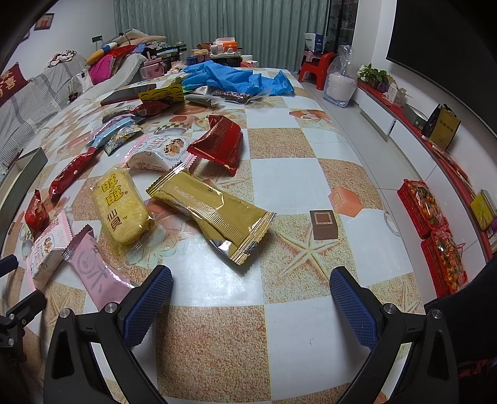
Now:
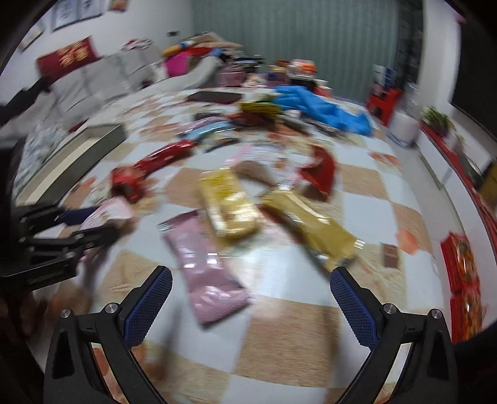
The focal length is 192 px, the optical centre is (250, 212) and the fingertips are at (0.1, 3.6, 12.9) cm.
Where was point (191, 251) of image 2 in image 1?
[90, 270]
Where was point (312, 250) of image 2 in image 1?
[212, 239]
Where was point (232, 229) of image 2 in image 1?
[121, 235]
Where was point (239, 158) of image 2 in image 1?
[133, 153]
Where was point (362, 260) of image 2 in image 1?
[284, 238]
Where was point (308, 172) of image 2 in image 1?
[199, 146]
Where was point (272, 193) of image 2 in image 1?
[162, 182]
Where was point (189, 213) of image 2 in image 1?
[84, 229]
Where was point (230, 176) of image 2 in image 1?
[119, 175]
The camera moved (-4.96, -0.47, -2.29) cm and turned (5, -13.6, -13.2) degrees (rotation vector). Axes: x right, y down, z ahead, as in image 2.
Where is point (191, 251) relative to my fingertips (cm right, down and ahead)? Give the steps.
Match in image 1: (90, 270)
Lens distortion: too large to triangulate
Estimated depth: about 14.1 cm
Right of the camera: about -4.5 cm
Down from the camera: about 3.0 cm
From the fingertips = (right, down, depth) - fingertips = (-4.5, 3.0, 14.1) - (0.1, 3.6, 12.9) = (-4.6, -0.6, 1.2) cm
Between the fingers? maybe
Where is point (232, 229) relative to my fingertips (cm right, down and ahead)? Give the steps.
Match in image 1: (121, 235)
Lens distortion: too large to triangulate
Estimated depth: about 15.2 cm
Right of the camera = (x - centre x) * depth / focal length = (232 - 250) * 15.2 / 192 = -1.4 cm
Down from the camera = (y - centre y) * depth / focal length = (229 - 212) * 15.2 / 192 = 1.3 cm
From the fingertips = (right, down, depth) - fingertips = (-1.4, 1.3, 15.2) - (0.1, 3.6, 12.9) = (-1.5, -2.3, 2.3) cm
Between the fingers? no
